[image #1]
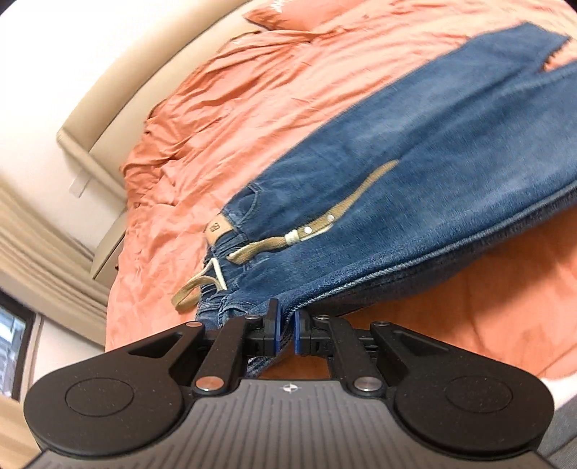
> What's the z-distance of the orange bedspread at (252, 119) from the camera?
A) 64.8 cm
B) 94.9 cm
A) 64.8 cm
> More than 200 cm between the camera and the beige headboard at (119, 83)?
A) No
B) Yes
A) No
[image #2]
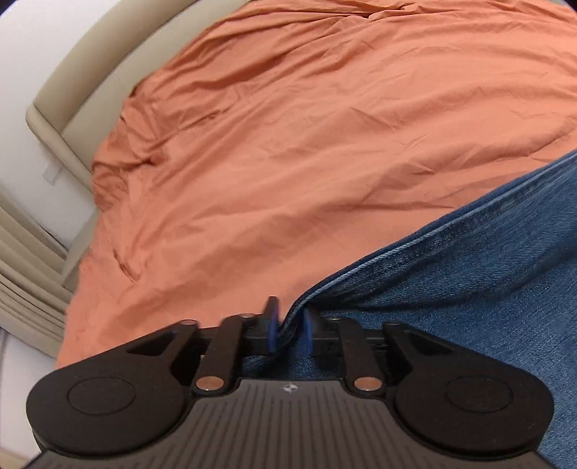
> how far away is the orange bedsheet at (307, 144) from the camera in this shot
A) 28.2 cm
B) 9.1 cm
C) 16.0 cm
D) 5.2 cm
A) 28.2 cm
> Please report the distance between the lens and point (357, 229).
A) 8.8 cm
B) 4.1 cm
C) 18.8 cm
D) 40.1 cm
C) 18.8 cm
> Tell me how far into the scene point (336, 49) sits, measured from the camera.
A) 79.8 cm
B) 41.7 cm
B) 41.7 cm
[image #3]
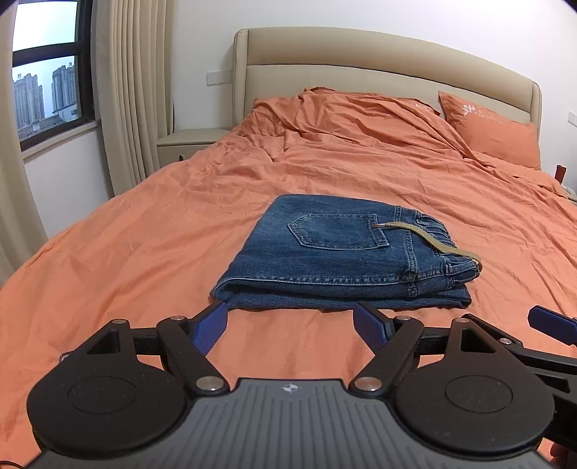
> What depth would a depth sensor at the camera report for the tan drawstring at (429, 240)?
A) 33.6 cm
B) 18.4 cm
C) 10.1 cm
A) 33.6 cm
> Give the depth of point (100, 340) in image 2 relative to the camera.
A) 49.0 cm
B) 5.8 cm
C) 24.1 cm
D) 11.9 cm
C) 24.1 cm
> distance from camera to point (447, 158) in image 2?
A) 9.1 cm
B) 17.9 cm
B) 17.9 cm
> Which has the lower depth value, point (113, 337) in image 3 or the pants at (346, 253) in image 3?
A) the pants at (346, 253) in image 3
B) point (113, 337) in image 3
B) point (113, 337) in image 3
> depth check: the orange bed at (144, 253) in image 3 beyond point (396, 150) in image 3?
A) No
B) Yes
A) No
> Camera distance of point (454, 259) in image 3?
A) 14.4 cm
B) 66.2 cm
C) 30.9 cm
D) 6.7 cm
C) 30.9 cm
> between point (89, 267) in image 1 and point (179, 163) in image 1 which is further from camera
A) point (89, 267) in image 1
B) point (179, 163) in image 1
A) point (89, 267) in image 1
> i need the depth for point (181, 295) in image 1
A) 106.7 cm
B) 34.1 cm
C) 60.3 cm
B) 34.1 cm
